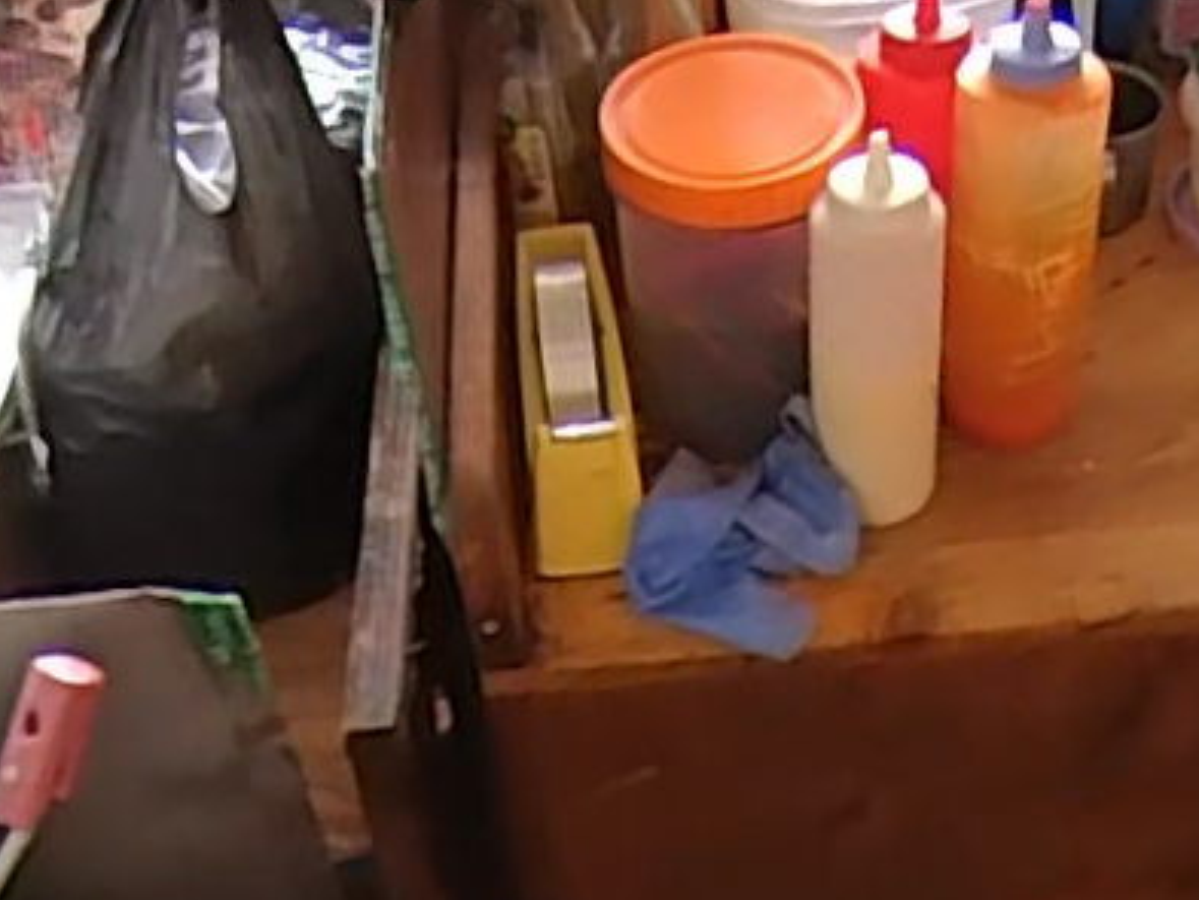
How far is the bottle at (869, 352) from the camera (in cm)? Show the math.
Opposite edges: (885, 132), (869, 527)
Real span ≈ 18.1 cm
Apparent span = √((885 − 869)² + (527 − 132)²) = 395 px
Focal length ≈ 1770 px
Depth = focal length × real span / apparent span = 1770 × 18.1 / 395 = 81.1 cm
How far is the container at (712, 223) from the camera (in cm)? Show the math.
Opposite edges: (755, 33), (663, 448)
Real span ≈ 21.3 cm
Apparent span = √((755 − 663)² + (448 − 33)²) = 425 px
Depth = focal length × real span / apparent span = 1770 × 21.3 / 425 = 88.7 cm
